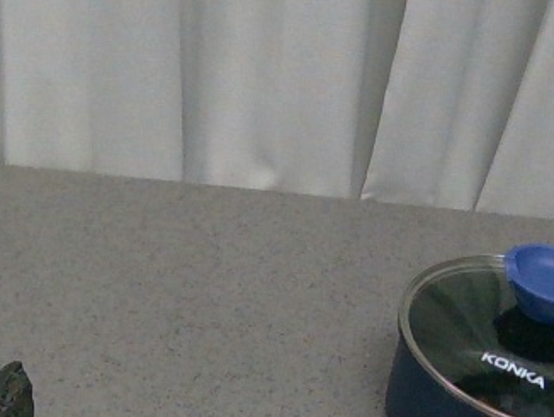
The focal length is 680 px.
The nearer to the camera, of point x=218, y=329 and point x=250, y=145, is point x=218, y=329.
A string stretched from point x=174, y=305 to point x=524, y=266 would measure 11.0 inches.
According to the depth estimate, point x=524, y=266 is 16.4 inches from the camera.
